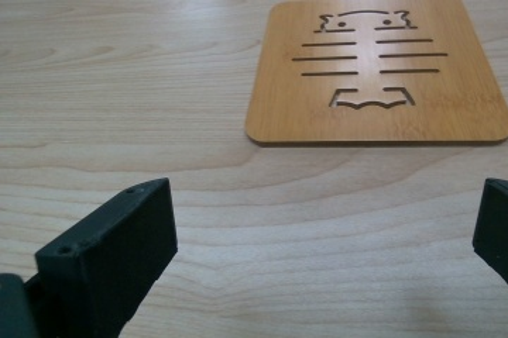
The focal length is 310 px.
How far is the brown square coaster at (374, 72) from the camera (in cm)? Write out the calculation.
Actual span ≈ 13.8 cm
Edges: (258, 71), (491, 71)
Apparent span = 491 − 258 = 233 px
Depth = focal length × actual span / apparent span = 310 × 13.8 / 233 = 18.4 cm
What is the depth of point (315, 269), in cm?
12.7
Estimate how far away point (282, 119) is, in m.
0.170
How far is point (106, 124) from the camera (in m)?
0.186
